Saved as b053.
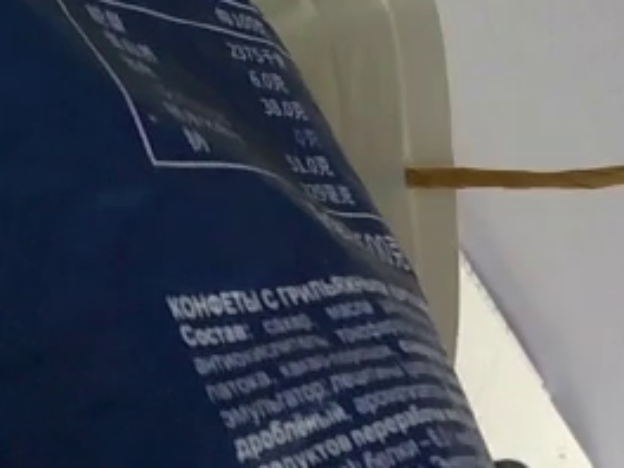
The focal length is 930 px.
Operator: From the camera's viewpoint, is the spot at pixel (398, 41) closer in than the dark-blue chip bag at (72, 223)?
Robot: no
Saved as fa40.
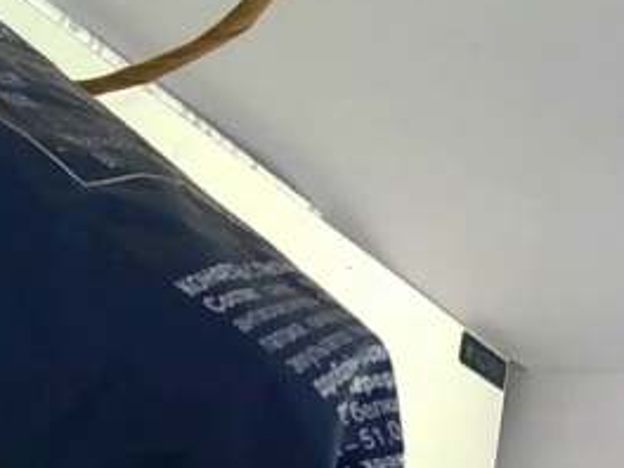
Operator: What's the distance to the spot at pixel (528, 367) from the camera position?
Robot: 1.048m
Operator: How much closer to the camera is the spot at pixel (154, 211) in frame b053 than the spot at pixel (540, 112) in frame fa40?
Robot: 0.487m
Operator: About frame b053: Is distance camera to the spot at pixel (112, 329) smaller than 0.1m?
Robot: yes
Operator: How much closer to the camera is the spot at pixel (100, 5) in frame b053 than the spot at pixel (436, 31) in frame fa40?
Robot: 0.416m
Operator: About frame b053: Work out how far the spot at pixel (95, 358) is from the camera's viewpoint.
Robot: 0.085m
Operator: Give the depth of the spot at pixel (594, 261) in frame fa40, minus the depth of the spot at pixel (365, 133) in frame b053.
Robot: 0.509m
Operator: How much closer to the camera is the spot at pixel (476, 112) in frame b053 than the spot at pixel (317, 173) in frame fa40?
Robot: 0.161m
